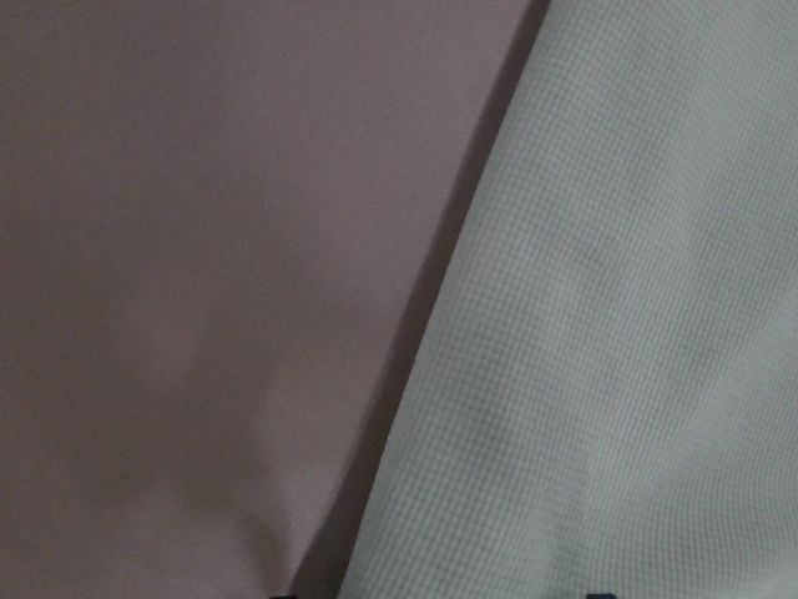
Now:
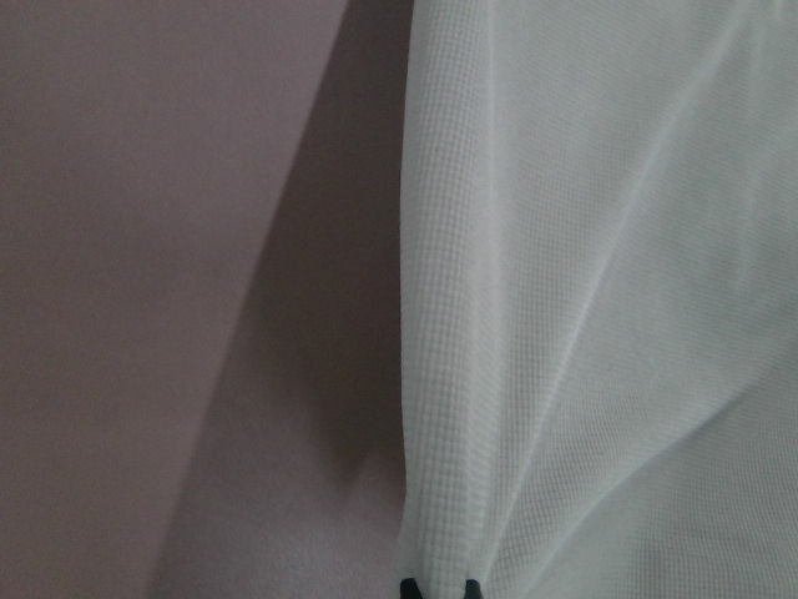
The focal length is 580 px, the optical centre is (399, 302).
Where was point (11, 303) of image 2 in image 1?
out of view
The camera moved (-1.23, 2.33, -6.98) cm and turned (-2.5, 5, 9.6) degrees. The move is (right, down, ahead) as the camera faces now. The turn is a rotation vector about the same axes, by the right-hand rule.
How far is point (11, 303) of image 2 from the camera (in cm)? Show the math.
Same point in image 1: out of view, so can't triangulate
Depth ≈ 18.5 cm
